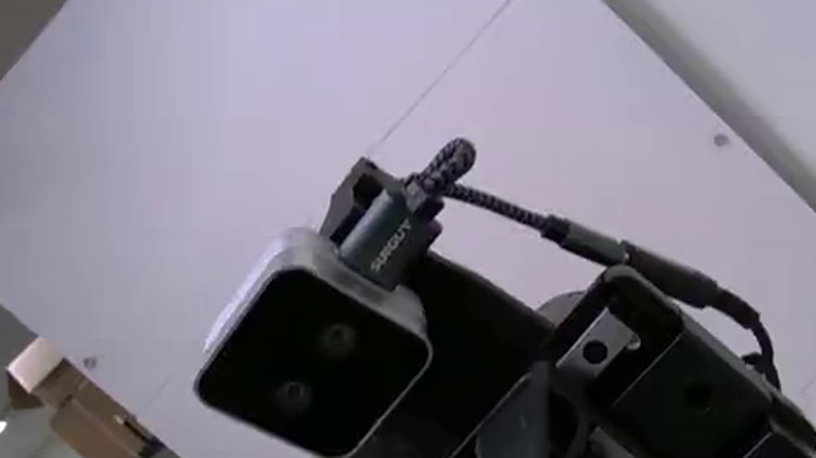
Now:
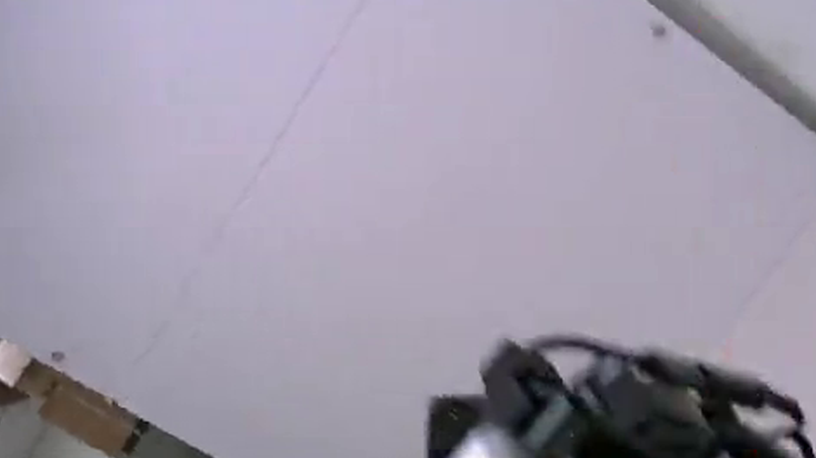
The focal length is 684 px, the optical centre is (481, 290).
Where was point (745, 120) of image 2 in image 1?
[797, 238]
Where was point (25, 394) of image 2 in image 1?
[40, 402]
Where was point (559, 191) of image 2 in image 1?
hidden
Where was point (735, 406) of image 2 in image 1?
moved
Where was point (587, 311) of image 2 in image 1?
hidden
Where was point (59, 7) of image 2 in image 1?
[164, 40]
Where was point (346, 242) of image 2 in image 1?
hidden
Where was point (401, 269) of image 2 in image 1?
hidden
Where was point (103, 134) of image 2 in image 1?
[178, 159]
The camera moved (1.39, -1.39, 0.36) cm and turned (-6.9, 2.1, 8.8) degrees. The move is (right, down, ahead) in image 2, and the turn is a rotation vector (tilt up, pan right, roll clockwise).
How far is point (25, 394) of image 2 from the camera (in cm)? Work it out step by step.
In image 1: (40, 402)
Lens distortion: small
Corrected for the turn = (40, 402) rotated by (6.9, -2.1, -8.8) degrees = (29, 389)
Parallax in y = 389 - 394 = -5 px, too small to triangulate
Estimated depth ≈ 270.4 cm
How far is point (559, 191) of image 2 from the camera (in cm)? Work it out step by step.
In image 1: hidden, so can't triangulate
Estimated depth ≈ 83.4 cm
